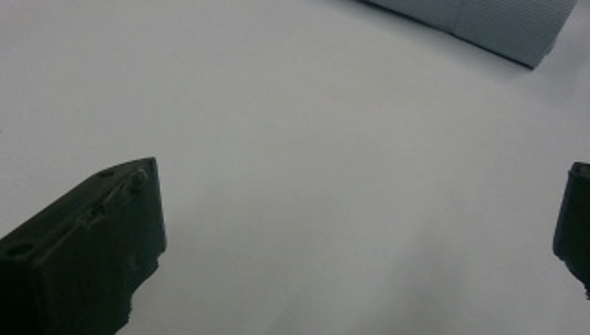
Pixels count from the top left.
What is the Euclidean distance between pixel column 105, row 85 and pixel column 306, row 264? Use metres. about 0.138 metres
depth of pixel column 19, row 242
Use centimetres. about 6.3 centimetres
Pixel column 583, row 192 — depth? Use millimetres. about 74 millimetres
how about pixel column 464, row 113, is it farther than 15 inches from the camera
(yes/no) no
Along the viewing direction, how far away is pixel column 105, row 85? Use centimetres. about 20.7 centimetres
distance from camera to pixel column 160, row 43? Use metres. about 0.231 metres
